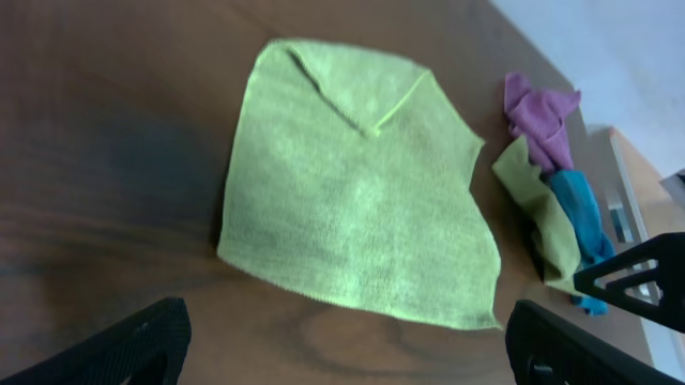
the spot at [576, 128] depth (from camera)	32.8 inches
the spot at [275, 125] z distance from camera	10.1 inches
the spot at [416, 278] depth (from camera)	12.2 inches
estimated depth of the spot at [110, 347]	2.6 inches
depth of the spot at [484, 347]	13.8 inches
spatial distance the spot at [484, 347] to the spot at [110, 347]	14.3 inches
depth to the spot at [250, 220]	8.8 inches
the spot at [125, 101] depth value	7.6 inches
